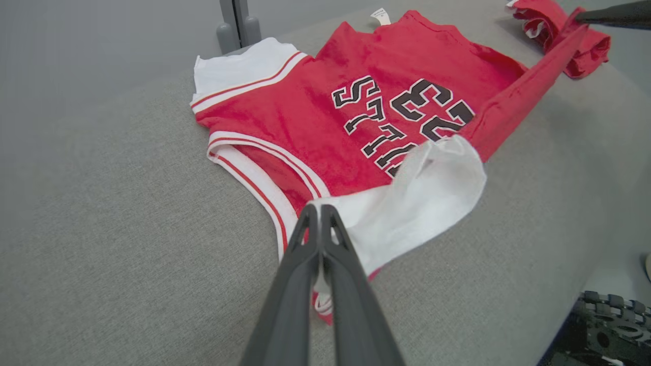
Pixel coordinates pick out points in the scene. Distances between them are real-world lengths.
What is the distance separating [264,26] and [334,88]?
1.673ft

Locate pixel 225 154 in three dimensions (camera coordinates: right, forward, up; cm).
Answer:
(-9.6, 23.6, 3.9)

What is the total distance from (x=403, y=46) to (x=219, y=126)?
0.900ft

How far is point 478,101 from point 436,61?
0.266ft

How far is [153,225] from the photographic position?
0.678 feet

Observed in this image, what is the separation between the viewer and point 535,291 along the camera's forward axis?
8.66 inches

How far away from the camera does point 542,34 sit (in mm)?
377

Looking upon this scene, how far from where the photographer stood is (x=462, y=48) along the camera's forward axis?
353 millimetres

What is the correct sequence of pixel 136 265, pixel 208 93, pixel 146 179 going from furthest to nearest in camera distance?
pixel 208 93 → pixel 146 179 → pixel 136 265

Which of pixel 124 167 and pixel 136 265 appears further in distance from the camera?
pixel 124 167

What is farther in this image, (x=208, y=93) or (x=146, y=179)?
(x=208, y=93)

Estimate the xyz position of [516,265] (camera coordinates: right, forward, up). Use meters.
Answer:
(0.182, 0.232, -0.067)

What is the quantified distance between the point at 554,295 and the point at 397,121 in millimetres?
225

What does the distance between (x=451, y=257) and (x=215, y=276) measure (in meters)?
0.203

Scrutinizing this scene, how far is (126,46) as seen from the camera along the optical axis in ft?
1.562

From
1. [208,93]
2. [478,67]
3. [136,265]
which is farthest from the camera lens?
[478,67]

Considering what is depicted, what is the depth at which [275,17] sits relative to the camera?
24.84 inches

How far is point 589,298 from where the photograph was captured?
221mm

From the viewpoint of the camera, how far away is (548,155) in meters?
0.305

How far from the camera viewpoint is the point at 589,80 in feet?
1.331

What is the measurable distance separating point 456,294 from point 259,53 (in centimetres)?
35.7

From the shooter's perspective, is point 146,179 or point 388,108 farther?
point 388,108

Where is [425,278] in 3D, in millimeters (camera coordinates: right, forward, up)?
(85, 213, -72)
